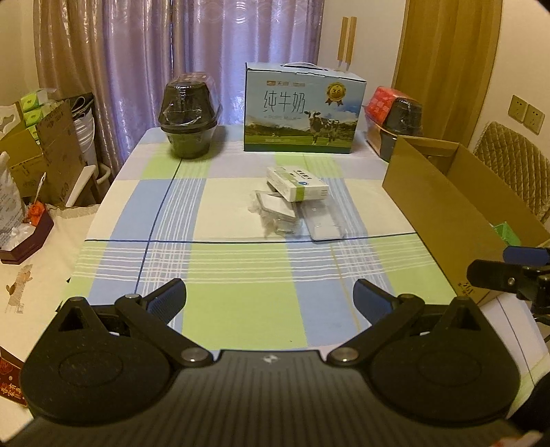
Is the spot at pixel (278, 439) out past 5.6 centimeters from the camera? No.
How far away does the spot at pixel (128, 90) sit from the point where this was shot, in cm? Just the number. 120.3
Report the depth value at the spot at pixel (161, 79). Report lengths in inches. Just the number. 47.3
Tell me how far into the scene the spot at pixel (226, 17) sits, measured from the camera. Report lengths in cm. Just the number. 106.5
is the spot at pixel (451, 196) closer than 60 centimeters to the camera Yes.
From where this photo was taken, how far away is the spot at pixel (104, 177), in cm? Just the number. 132.2
